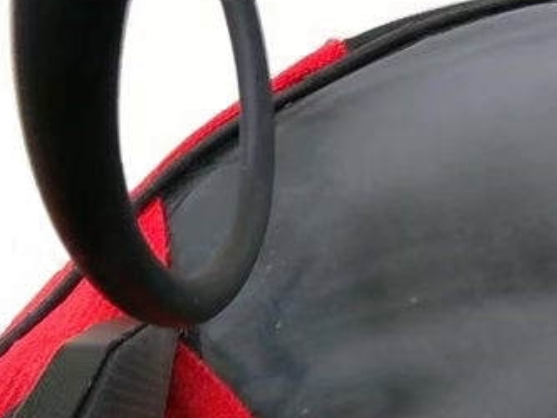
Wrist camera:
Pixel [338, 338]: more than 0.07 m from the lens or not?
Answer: Yes
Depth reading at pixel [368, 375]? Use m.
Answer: 0.098 m
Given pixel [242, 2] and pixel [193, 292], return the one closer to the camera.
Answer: Pixel [193, 292]
